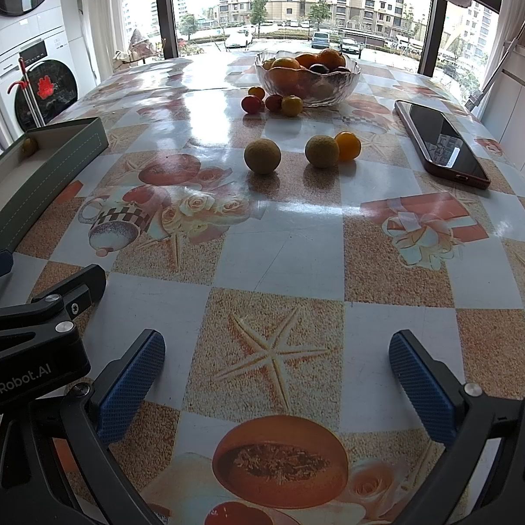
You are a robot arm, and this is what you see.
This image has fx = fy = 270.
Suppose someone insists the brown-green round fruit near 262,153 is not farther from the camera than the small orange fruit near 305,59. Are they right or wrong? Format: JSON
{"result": "right"}

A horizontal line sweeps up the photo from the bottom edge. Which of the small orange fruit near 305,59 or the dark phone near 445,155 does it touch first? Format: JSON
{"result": "the dark phone"}

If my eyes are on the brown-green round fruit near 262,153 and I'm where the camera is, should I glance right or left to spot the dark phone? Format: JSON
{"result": "right"}

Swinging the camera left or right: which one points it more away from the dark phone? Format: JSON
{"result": "left"}

